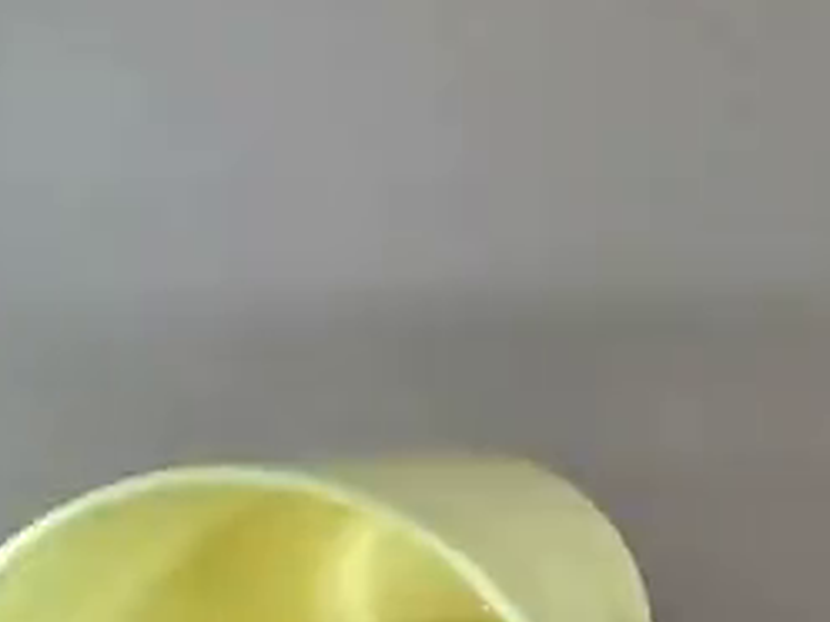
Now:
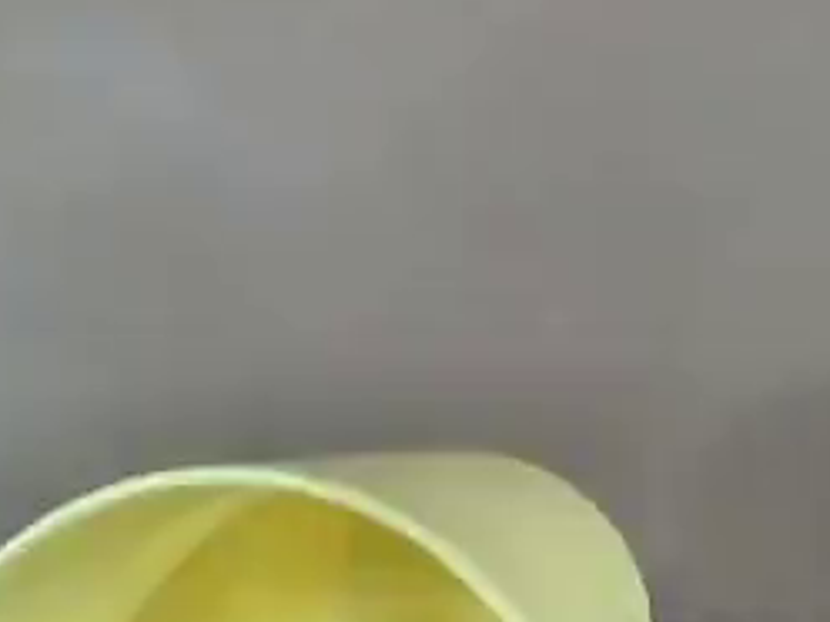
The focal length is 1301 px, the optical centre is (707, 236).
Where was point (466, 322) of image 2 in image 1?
hidden
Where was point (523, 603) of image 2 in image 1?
moved
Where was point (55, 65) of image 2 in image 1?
out of view
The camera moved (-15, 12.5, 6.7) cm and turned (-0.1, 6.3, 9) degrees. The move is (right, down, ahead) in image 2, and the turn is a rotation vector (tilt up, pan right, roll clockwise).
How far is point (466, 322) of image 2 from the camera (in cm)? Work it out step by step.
Match in image 1: hidden, so can't triangulate
Depth ~ 30.6 cm
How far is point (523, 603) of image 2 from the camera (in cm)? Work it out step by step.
Match in image 1: it moved, so can't triangulate
Depth ~ 13.0 cm
